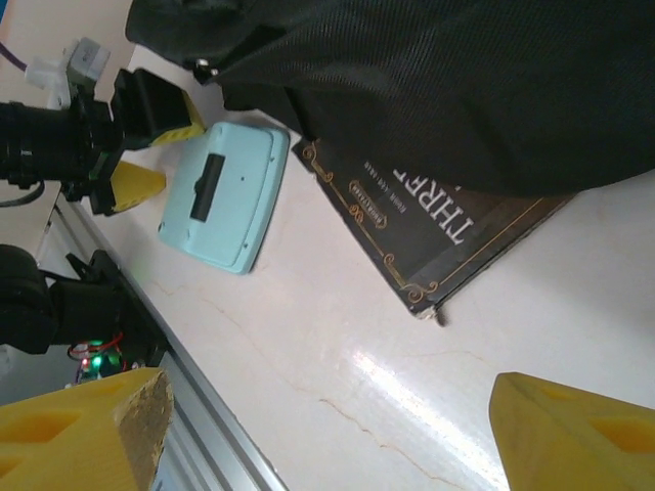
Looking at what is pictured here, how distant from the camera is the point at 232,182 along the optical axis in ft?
1.056

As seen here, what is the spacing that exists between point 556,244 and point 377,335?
10.7 centimetres

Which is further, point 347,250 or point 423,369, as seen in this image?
point 347,250

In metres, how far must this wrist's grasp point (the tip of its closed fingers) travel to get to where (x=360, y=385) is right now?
0.155

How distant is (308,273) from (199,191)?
12.5 cm

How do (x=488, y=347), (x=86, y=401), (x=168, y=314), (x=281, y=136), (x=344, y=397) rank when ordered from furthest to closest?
1. (x=168, y=314)
2. (x=281, y=136)
3. (x=344, y=397)
4. (x=488, y=347)
5. (x=86, y=401)

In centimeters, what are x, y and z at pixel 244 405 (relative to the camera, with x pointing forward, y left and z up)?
(29.6, 5.9, -12.0)

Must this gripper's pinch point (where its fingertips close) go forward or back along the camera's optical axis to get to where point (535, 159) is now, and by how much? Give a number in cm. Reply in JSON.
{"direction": "forward", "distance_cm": 6.2}

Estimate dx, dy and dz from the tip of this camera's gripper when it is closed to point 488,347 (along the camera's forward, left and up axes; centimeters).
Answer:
(10.4, -8.0, -1.7)

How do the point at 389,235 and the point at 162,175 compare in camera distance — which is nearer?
the point at 389,235

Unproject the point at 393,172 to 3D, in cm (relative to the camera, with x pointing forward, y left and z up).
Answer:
(23.5, -4.1, 4.2)

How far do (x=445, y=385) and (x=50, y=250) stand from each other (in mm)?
641

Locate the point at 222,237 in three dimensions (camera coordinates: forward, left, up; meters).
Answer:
(0.321, 0.081, 0.005)

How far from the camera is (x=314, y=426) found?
0.254 meters

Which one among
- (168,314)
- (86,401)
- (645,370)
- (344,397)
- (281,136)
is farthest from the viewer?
(168,314)

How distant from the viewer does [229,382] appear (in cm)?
31.0

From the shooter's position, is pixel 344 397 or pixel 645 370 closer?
pixel 645 370

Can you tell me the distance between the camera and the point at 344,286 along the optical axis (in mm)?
258

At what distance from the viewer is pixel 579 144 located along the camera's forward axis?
0.144 meters

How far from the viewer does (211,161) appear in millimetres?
329

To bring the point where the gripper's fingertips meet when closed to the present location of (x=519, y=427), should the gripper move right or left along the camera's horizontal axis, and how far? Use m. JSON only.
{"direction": "right", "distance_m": 0.038}

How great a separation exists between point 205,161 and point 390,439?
0.827 ft

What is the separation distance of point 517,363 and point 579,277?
4.9cm

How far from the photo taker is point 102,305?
40.2 centimetres

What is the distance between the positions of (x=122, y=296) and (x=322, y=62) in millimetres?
369

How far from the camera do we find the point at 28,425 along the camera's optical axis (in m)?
0.070

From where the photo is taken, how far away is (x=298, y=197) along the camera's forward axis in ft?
0.976
